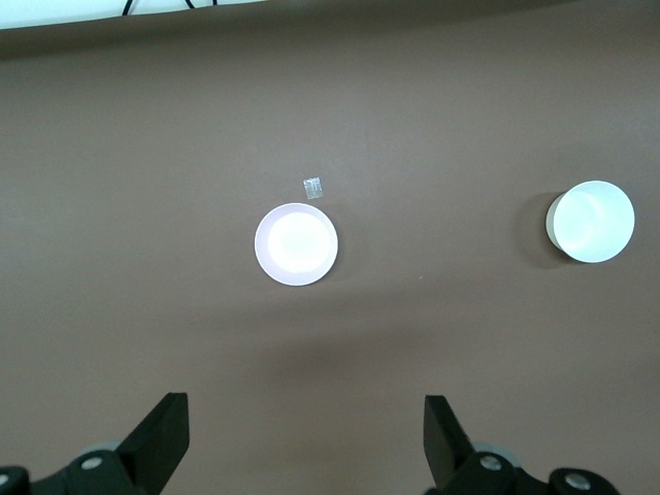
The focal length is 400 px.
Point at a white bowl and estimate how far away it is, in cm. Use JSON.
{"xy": [590, 221], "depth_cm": 60.9}
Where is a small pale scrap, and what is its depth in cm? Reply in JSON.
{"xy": [311, 186], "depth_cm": 61.3}
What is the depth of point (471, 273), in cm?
62.5
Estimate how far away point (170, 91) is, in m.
0.598
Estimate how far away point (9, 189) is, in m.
0.609
